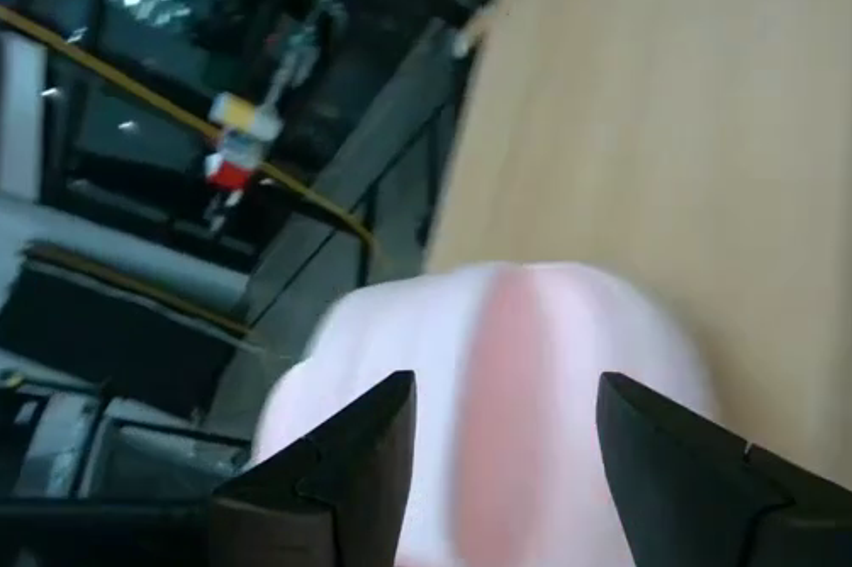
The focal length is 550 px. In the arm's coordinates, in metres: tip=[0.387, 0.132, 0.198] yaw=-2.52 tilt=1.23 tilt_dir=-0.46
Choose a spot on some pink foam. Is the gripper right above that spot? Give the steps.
Pink foam: at (496, 379)
Going straight down, the gripper lands at: (679, 455)
Offset right in the picture ≈ -0.016 m
Offset up in the picture ≈ 0.014 m
Picture right, in the arm's axes = (cos(yaw), sin(yaw)) = (cos(-2.52), sin(-2.52)) = (-0.813, -0.582)
Picture up, in the arm's axes = (-sin(yaw), cos(yaw)) = (0.582, -0.813)
Move = offset right × picture right + offset up × picture up = -0.016 × (-0.813, -0.582) + 0.014 × (0.582, -0.813) = (0.021, -0.002) m
Goal = tip + move = (0.387, 0.132) + (0.021, -0.002) = (0.408, 0.130) m
Distance to move = √(0.021² + (-0.002)²) = 0.021 m
Lined up (within 0.02 m)? 0.021 ≥ 0.02, so no
